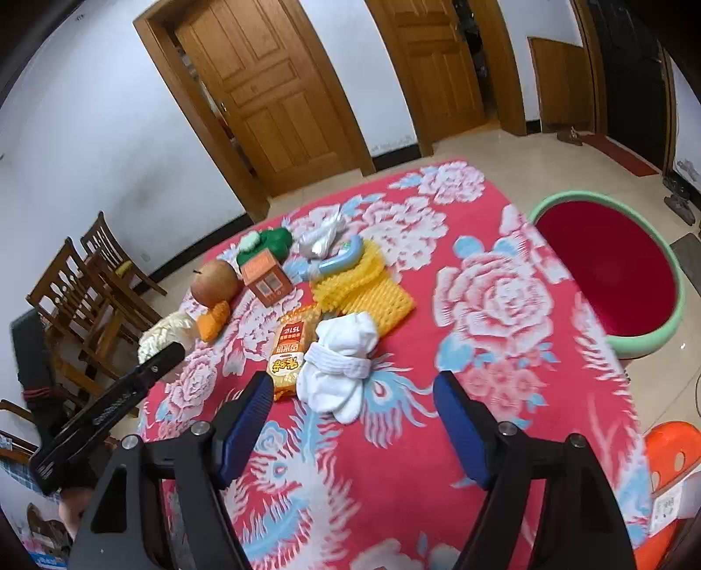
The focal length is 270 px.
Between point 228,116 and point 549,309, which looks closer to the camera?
point 549,309

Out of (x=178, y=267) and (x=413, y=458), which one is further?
(x=178, y=267)

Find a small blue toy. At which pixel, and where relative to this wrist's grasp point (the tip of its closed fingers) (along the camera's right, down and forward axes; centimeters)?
(338, 263), offset (-1.5, -7.7, 13.2)

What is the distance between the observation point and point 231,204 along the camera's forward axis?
1773mm

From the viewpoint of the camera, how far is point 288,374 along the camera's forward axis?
0.218 meters

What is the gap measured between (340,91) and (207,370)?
1736 mm

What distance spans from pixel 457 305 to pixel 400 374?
0.264 ft

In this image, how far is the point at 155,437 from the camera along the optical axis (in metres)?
0.247

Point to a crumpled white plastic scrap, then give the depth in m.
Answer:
(322, 239), 0.335 m

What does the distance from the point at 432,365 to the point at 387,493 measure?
0.342 ft

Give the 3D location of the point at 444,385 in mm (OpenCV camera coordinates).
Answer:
(38, 33, 103)

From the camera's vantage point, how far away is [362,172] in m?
1.755

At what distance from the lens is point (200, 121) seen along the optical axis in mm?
1251

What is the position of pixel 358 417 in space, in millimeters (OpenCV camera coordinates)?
(5, 87, 196)

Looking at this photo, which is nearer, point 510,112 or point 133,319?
point 133,319

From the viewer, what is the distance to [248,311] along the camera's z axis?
333 millimetres

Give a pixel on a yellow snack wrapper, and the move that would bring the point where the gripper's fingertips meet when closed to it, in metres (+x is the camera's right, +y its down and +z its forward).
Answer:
(292, 347), offset (-0.055, 0.001, 0.107)

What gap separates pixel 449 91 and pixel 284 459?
246.0 cm

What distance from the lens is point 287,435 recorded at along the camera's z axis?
205mm

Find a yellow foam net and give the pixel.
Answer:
(364, 290)

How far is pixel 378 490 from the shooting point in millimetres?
155
